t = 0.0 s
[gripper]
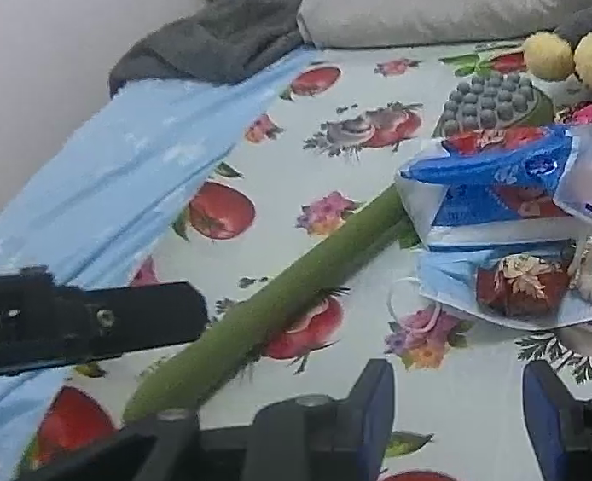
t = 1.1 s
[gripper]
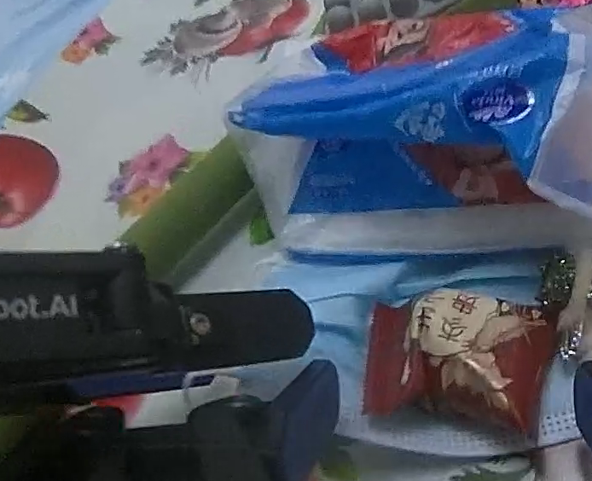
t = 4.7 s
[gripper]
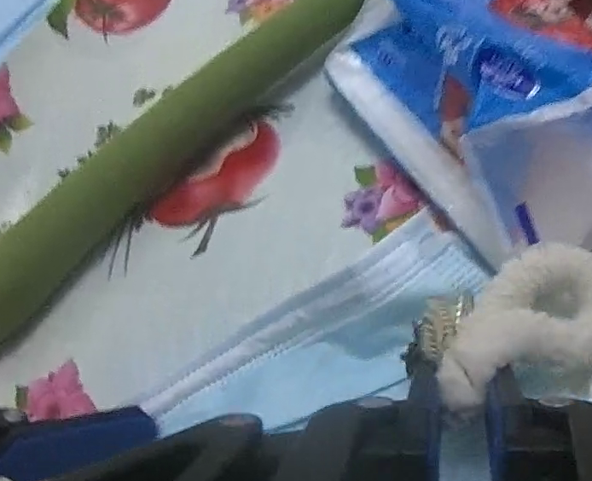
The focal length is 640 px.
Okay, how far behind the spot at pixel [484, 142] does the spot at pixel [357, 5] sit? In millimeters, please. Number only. 119
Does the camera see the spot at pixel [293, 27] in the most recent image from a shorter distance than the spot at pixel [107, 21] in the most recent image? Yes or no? Yes
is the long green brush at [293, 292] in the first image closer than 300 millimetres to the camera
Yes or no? No
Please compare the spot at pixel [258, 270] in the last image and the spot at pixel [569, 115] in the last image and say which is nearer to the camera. spot at pixel [569, 115] in the last image
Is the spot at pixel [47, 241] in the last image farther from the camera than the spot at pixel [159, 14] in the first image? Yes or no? No
